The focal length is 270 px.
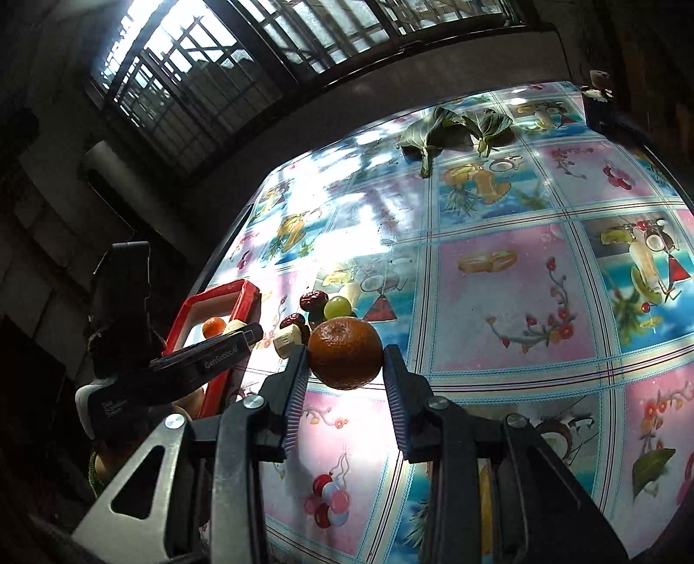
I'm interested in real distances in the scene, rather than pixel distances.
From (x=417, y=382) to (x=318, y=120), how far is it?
1.430 meters

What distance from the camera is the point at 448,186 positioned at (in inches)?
11.21

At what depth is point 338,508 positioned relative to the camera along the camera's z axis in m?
0.141

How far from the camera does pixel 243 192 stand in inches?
63.63

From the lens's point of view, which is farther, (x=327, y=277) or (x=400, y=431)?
(x=327, y=277)

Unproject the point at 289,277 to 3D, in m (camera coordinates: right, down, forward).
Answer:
(-0.072, -0.011, 0.343)

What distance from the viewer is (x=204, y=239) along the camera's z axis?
6.252 ft

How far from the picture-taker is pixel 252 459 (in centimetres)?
5.5

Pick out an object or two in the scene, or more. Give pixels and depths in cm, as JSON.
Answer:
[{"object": "mandarin", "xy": [345, 352], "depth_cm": 10.8}]

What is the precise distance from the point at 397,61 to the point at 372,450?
134.6 centimetres

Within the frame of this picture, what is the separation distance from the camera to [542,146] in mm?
237

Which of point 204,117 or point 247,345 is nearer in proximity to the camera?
point 247,345

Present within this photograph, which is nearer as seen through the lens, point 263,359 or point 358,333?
point 358,333

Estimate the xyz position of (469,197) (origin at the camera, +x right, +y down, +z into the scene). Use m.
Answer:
(0.136, -0.097, 0.256)

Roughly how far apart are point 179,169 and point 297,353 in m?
2.300

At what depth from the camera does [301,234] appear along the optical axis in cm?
39.9

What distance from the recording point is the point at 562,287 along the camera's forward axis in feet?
0.492

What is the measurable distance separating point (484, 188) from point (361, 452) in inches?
11.09
